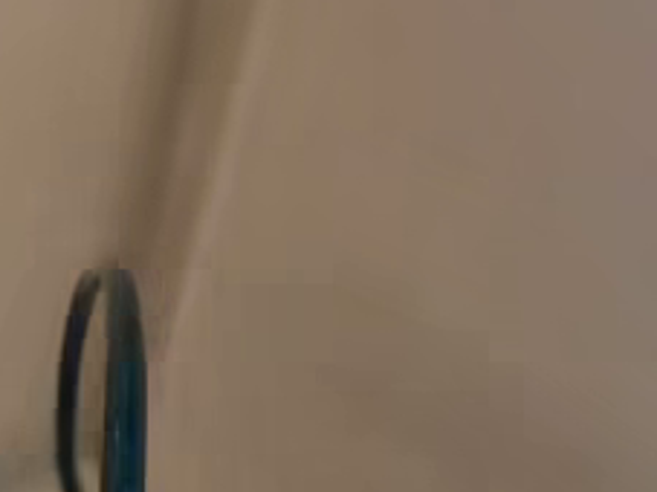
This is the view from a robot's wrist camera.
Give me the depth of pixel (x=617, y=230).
I'd estimate 41.4cm.
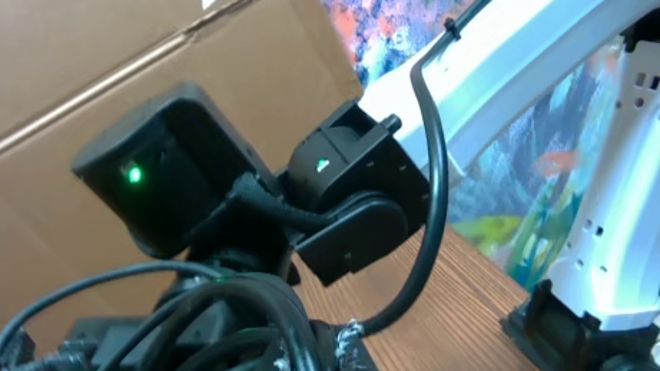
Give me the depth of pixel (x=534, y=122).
I'd estimate 98.8cm.
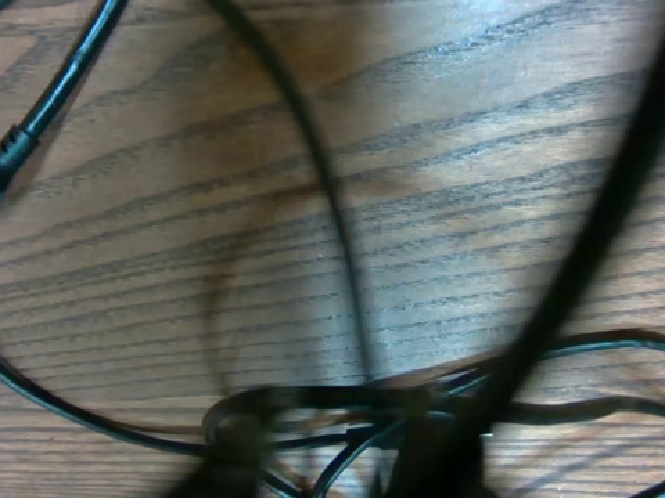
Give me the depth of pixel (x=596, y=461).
I'd estimate 16.6cm.
